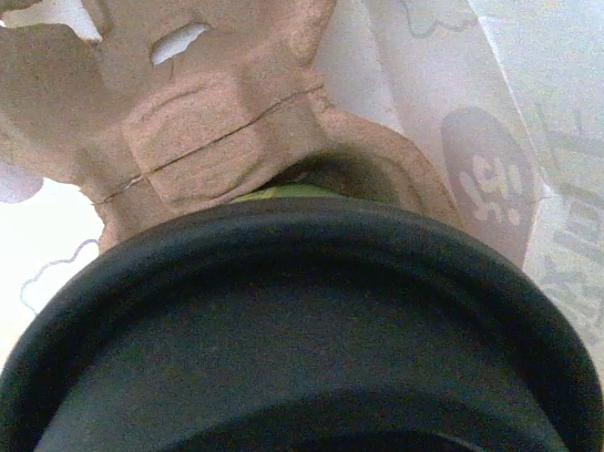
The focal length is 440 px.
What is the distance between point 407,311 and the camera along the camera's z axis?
5.9 centimetres

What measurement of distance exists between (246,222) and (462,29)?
111mm

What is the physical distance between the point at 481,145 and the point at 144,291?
0.121 meters

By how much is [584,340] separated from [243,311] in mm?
160

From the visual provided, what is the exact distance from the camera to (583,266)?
155 mm

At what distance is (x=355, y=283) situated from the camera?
61 mm

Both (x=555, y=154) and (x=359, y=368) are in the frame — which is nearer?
(x=359, y=368)

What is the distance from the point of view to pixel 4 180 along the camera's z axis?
0.523 ft

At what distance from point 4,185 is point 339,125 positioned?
0.129m

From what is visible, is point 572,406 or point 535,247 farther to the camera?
point 535,247

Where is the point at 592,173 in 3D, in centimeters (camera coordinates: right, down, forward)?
(9.4, -1.7, 14.4)

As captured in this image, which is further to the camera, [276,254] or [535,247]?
[535,247]

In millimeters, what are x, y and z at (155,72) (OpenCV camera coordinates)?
(-47, -49, 139)

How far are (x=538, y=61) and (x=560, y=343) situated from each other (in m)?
0.102

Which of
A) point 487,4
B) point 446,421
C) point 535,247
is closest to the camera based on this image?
point 446,421

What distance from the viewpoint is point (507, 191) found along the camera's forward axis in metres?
0.148

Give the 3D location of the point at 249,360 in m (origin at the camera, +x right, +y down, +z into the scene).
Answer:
(-0.006, 0.016, 0.051)

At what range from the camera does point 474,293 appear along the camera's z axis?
0.208 feet

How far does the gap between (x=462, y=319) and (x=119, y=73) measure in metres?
0.131

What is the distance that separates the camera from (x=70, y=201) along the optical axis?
160 millimetres

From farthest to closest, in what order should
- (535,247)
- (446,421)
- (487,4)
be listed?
(535,247)
(487,4)
(446,421)

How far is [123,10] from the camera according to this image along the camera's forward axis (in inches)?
5.32

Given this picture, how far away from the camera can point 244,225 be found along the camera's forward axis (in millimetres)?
58
